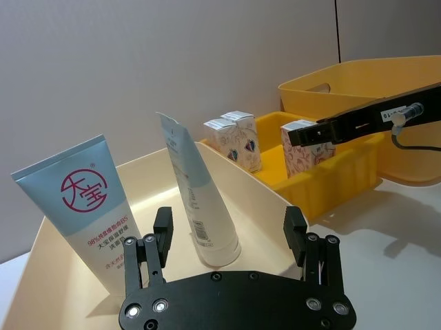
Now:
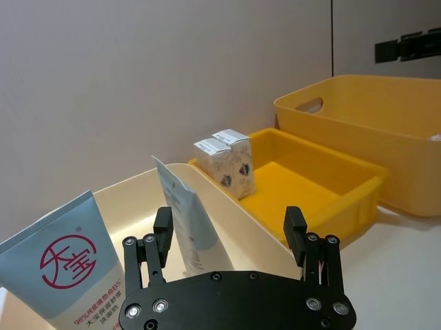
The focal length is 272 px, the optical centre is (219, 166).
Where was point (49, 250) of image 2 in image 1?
[68, 178]
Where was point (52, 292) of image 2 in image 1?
[70, 213]
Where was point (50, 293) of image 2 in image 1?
[68, 213]
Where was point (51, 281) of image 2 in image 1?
[69, 203]
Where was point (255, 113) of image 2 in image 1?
[263, 98]
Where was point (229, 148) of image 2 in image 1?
[235, 123]
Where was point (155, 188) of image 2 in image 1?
[168, 165]
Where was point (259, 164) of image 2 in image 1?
[267, 147]
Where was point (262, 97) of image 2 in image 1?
[269, 82]
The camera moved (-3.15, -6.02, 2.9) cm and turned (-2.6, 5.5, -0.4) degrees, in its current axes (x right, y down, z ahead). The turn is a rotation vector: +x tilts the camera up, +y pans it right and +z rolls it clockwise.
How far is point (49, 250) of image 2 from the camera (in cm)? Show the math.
In image 1: (68, 178)
Lens distortion: small
Without the rotation = (68, 178) rotated by (2.6, -5.5, 0.4) degrees = (32, 165)
Disparity in y = 165 - 250 = -85 px
Pixels from centre = 165 - 166 = -1 px
Depth = (focal length * move down - pixels from centre * move ahead) / disparity = (272 * (-6.02) - (-1) * 2.9) / (-85) = (-1637.44 - (-2.9)) / (-85) = -1634.54 / (-85) = 19.2 cm
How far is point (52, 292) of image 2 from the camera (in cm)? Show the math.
In image 1: (70, 213)
Lens distortion: small
Without the rotation = (70, 213) rotated by (2.6, -5.5, 0.4) degrees = (35, 202)
Disparity in y = 202 - 292 = -90 px
Pixels from centre = 202 - 166 = 36 px
Depth = (focal length * move down - pixels from centre * move ahead) / disparity = (272 * (-6.02) - 36 * 2.9) / (-90) = (-1637.44 - 104.4) / (-90) = -1741.84 / (-90) = 19.4 cm
